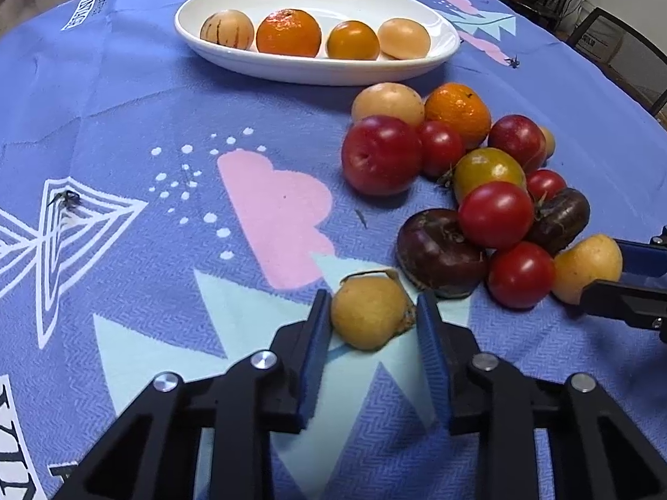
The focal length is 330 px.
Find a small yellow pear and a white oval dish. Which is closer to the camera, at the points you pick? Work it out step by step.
Small yellow pear: pixel (368, 313), depth ≈ 10.7 cm
White oval dish: pixel (314, 71), depth ≈ 18.0 cm
Comparison: 10.7 < 18.0
Answer: small yellow pear
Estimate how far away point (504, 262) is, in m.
0.130
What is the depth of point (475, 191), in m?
0.130
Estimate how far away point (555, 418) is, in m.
0.062
